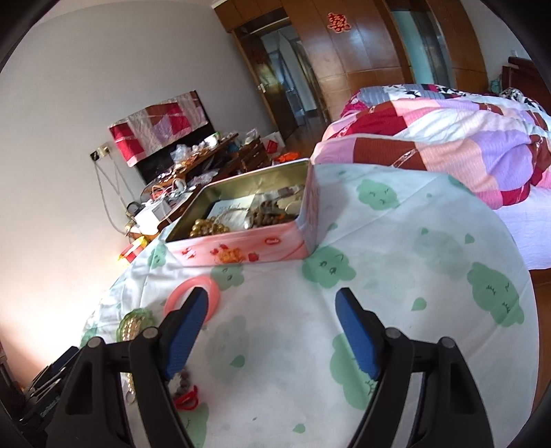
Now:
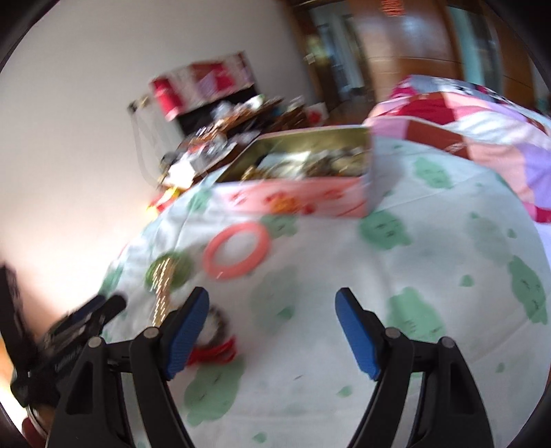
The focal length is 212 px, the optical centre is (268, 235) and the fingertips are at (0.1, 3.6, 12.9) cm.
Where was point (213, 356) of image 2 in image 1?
[180, 403]
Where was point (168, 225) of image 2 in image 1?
[132, 282]
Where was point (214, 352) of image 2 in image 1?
[181, 400]
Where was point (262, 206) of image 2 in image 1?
[210, 259]
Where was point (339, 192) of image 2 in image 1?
[277, 238]
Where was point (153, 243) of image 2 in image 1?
[120, 301]
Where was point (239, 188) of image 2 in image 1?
[187, 245]
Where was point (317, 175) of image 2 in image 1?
[260, 220]
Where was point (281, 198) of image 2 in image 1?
[225, 250]
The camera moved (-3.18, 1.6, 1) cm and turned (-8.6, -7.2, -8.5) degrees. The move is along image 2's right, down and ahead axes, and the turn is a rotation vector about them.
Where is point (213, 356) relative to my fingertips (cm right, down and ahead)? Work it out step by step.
In image 1: (180, 403)
Lens distortion: too large to triangulate
Depth by eye ≈ 14.3 cm
Right of the camera ≈ -4.4 cm
Down from the camera ≈ 9.5 cm
Offset = (right, down, depth) − fingertips = (-4.4, 9.5, 14.3) − (0.1, 3.6, 12.9) = (-4.5, 5.9, 1.4) cm
Would closing now pinch that exact spot? no
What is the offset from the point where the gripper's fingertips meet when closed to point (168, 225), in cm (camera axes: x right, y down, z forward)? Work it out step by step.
In image 1: (132, 282)
Lens distortion: too large to triangulate
Depth by eye ≈ 31.9 cm
Right of the camera ≈ -16.4 cm
Down from the camera ≈ -1.5 cm
Offset = (right, down, depth) − fingertips = (-16.4, -1.5, 31.9) − (0.1, 3.6, 12.9) = (-16.5, -5.1, 19.0) cm
Would closing now pinch that exact spot? no
